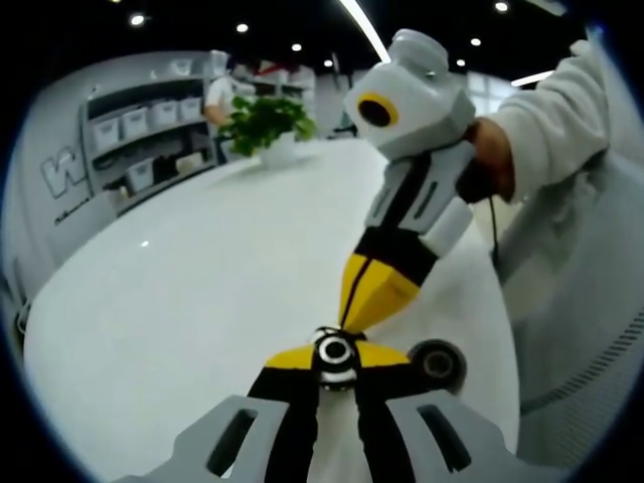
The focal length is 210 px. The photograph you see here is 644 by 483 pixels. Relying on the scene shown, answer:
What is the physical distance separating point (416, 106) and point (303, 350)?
0.15 metres

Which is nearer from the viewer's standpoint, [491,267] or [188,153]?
[491,267]

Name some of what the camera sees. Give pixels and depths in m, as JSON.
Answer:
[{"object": "small metal wheel", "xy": [334, 354], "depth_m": 0.120}]

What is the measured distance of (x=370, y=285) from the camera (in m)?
0.11

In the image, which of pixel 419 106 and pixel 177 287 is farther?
pixel 177 287

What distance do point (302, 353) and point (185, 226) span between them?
396 millimetres

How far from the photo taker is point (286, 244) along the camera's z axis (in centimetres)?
27.0

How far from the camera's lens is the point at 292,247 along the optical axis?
262mm

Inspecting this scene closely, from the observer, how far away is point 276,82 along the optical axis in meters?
2.57

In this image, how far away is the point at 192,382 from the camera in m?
0.11

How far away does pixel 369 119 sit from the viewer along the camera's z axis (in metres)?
0.12

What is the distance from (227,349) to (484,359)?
0.644 feet

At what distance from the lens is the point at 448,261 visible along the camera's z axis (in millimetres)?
212

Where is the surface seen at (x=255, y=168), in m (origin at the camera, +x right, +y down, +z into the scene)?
(-0.308, -0.326, 0.812)

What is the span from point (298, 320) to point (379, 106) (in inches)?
6.52

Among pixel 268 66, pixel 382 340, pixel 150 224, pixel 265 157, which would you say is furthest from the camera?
pixel 268 66

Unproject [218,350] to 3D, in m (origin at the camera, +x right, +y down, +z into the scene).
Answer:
(-0.088, 0.083, 0.139)

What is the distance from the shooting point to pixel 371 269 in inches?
4.57
